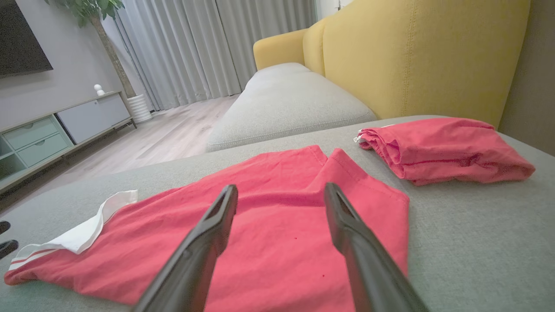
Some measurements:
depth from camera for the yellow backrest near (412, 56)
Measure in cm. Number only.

49.3

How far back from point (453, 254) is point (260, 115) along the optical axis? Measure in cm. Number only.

52.8

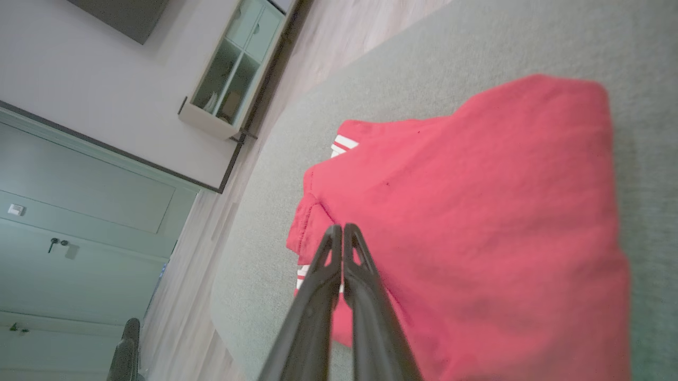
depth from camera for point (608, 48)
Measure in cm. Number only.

12.8

